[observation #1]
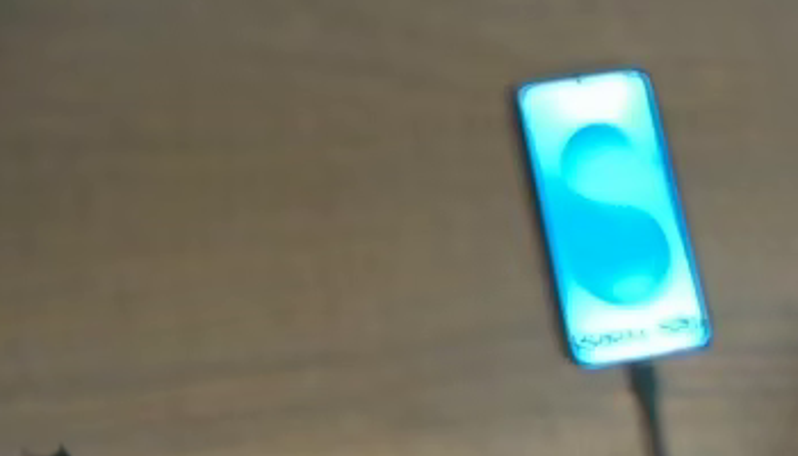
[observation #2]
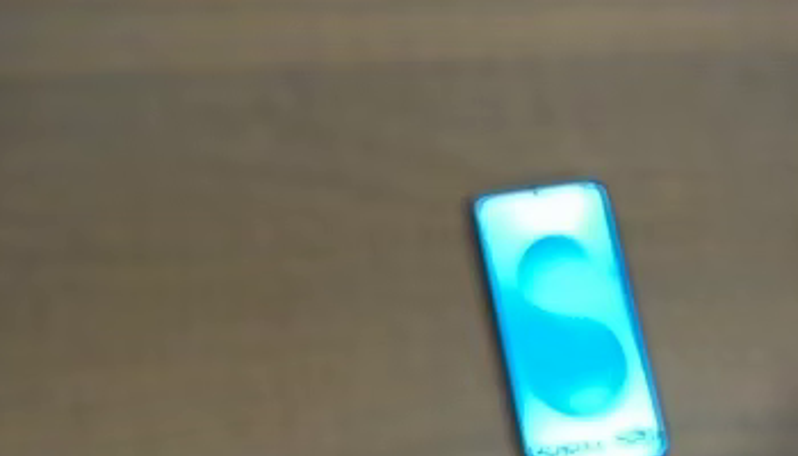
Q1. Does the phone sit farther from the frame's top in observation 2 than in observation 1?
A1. yes

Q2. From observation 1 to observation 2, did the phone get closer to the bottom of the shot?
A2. yes

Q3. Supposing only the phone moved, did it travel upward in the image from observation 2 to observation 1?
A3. yes

